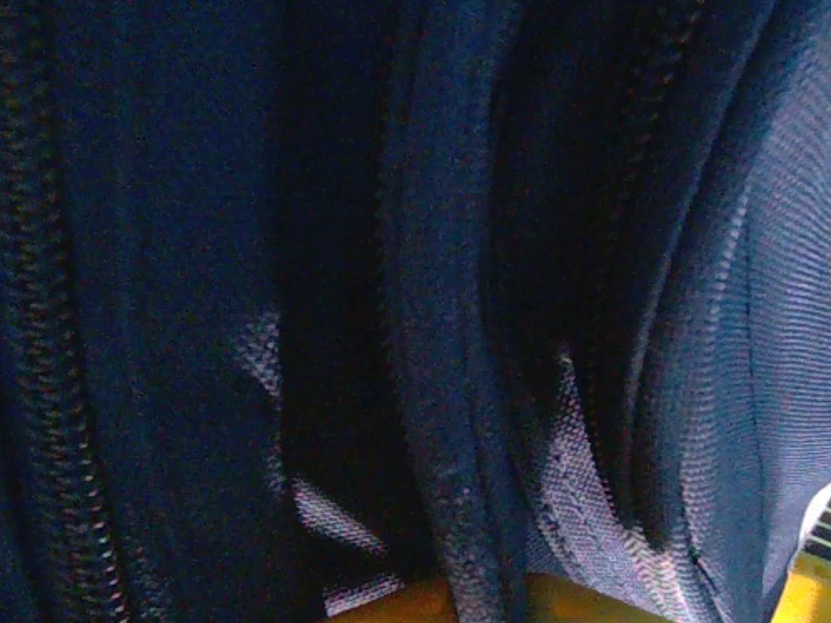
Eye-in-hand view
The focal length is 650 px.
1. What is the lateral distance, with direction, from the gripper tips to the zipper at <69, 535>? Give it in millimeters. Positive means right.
-52
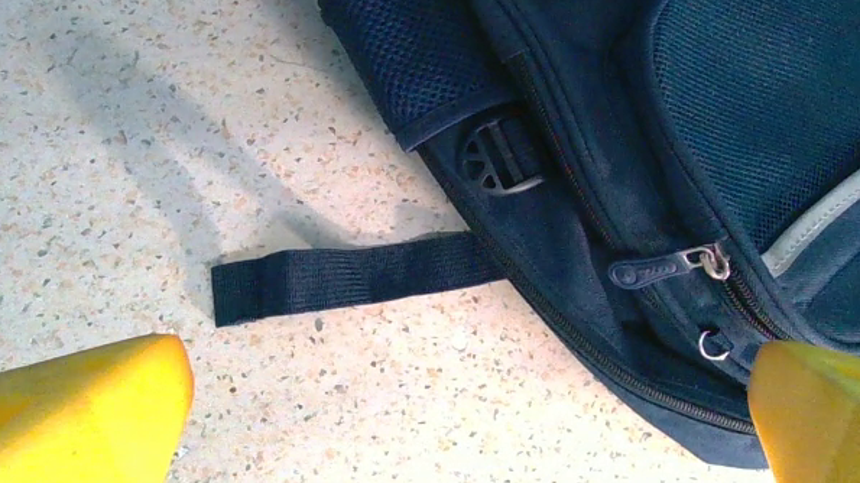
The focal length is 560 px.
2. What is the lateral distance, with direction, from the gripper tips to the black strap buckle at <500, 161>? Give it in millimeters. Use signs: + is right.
+12
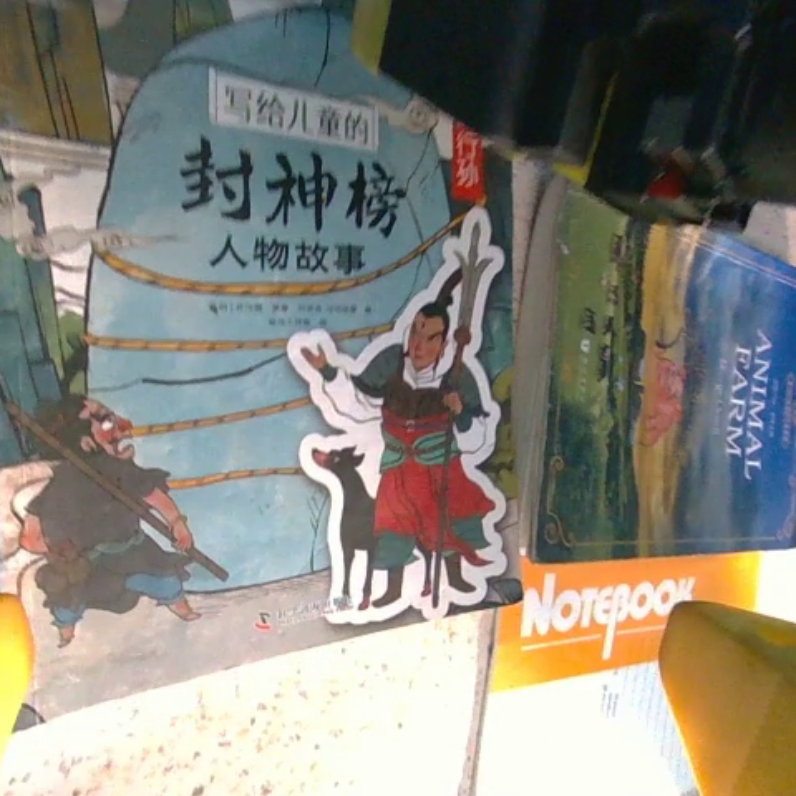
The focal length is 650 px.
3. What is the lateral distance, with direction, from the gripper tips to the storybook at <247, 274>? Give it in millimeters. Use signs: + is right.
-30
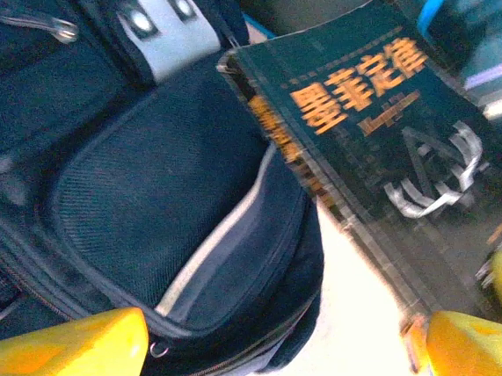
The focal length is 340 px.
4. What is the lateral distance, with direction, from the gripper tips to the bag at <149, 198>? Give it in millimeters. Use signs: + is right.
-91
